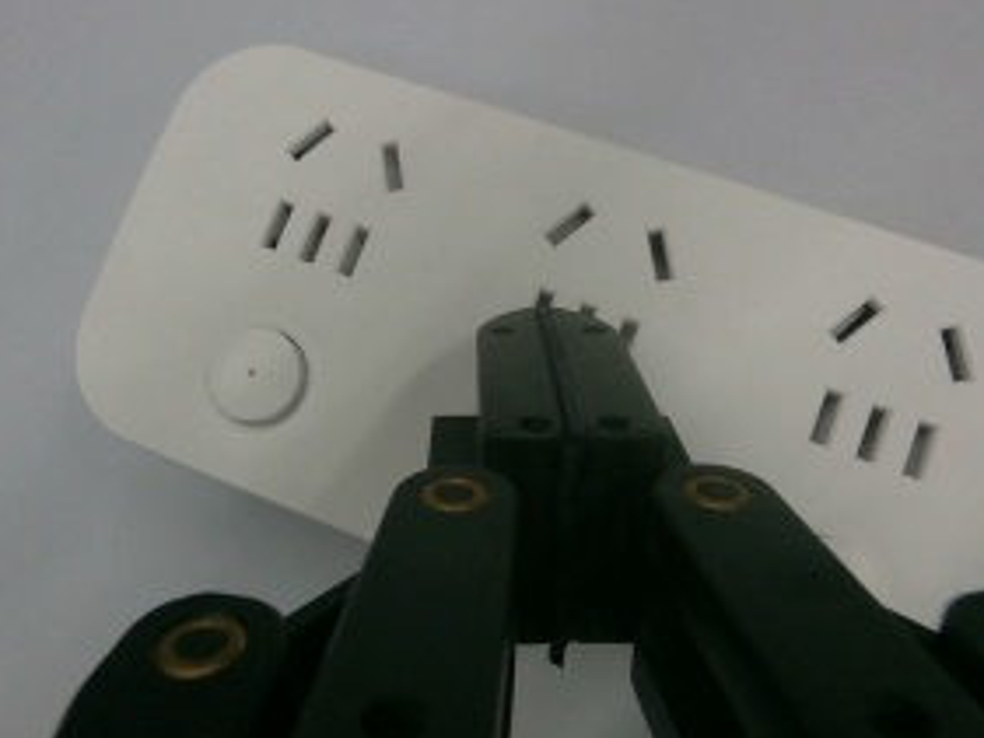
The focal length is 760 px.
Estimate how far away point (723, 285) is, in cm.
10.9
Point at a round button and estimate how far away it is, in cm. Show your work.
Location: (257, 372)
Edge pixels: (257, 330), (257, 424)
Size in pixels = 424 - 330 = 94 px
True size ≈ 1.4 cm
Depth = focal length · true size / size in pixels = 760 · 1.4 / 94 = 11.3 cm
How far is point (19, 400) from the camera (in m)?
0.149
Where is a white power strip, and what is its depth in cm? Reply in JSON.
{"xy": [723, 309], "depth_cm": 10.8}
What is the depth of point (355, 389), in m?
0.112
